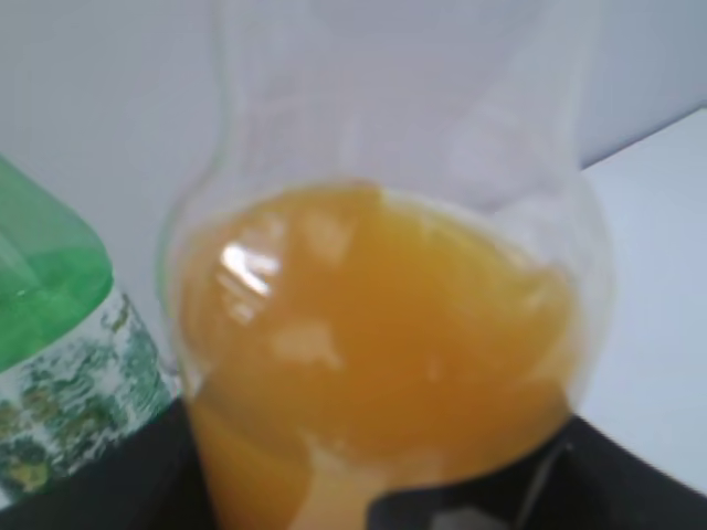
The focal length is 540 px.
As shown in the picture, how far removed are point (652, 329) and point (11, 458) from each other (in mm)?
316

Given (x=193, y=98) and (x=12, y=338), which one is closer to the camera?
(x=12, y=338)

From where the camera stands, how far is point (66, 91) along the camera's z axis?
0.276 metres

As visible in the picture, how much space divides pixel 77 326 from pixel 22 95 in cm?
16.8

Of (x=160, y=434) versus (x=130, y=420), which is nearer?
(x=160, y=434)

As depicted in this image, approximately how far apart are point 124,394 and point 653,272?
32.7cm

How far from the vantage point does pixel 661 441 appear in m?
0.259

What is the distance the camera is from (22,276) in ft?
0.508

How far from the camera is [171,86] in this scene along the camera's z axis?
0.297 meters

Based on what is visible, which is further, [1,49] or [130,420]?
[1,49]

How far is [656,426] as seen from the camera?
0.871ft

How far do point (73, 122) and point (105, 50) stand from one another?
0.040 meters

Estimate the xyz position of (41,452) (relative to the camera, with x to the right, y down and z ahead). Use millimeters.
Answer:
(-90, 58, 156)

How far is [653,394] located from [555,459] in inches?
9.55

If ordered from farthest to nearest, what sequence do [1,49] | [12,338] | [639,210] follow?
1. [639,210]
2. [1,49]
3. [12,338]

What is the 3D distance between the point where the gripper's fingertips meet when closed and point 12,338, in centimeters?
9.5

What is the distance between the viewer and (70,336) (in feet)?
0.507

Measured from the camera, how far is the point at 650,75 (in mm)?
493

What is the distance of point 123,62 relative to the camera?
11.09 inches

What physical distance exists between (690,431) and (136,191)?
1.028ft

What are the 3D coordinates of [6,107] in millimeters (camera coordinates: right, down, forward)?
(-170, -69, 265)

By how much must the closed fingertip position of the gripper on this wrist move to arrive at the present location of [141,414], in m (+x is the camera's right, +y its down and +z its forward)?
(-0.076, 0.024, 0.067)

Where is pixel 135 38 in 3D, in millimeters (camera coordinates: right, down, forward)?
(-113, -108, 280)

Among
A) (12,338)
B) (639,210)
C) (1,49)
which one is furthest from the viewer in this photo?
(639,210)

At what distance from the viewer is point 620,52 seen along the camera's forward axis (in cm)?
46.5

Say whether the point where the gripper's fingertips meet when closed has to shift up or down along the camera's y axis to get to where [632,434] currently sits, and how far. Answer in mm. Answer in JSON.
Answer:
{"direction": "down", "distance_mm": 57}

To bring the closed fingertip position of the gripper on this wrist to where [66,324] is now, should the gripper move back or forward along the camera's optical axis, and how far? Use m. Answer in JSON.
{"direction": "forward", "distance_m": 0.036}
